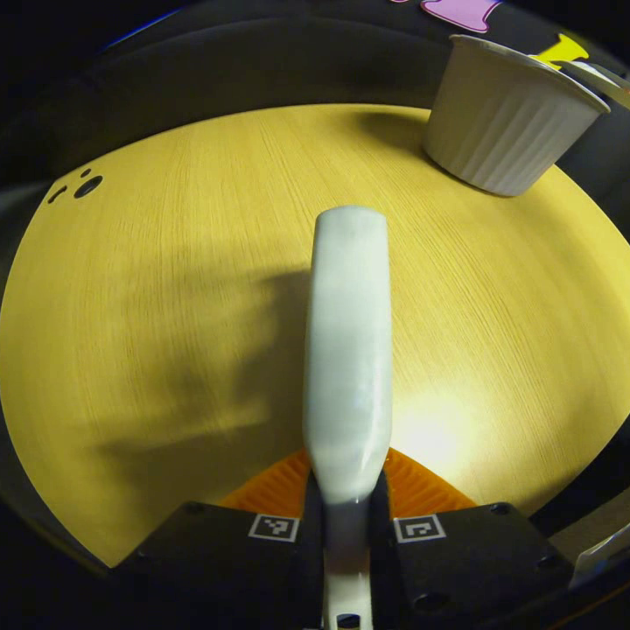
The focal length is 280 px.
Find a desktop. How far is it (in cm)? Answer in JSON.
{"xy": [151, 306], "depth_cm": 16.9}
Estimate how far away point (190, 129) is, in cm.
24.3
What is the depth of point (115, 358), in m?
0.152
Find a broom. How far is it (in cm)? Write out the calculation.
Position in the image: (348, 350)
Endpoints: (303, 417), (391, 418)
Apparent size = √((391 − 303)² + (418 − 417)²) = 88 px
Actual size ≈ 3.3 cm
Depth = focal length × actual size ÷ apparent size = 280 × 3.3 ÷ 88 = 10.5 cm
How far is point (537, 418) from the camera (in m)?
0.179
